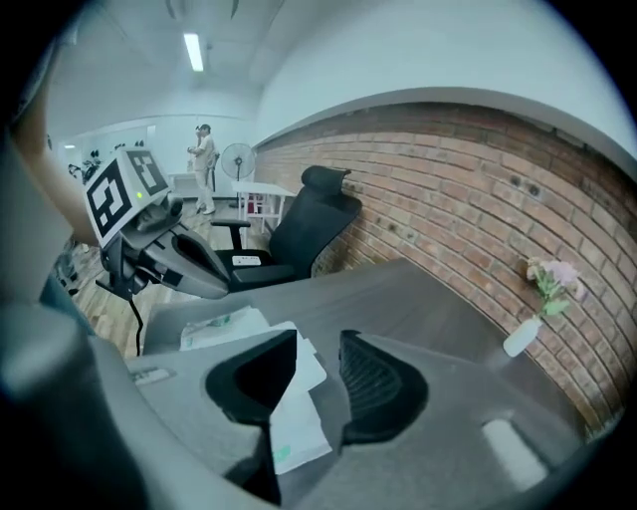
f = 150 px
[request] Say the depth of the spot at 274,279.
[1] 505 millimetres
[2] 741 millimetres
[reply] [1] 505 millimetres
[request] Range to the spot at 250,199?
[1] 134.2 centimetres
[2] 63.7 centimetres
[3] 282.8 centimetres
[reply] [1] 134.2 centimetres
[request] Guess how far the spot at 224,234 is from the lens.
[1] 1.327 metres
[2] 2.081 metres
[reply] [2] 2.081 metres
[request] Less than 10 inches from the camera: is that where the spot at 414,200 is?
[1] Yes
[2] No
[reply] [2] No
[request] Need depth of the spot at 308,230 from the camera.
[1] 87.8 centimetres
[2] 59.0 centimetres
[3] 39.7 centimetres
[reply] [1] 87.8 centimetres
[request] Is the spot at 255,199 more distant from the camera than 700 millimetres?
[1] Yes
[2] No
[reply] [1] Yes
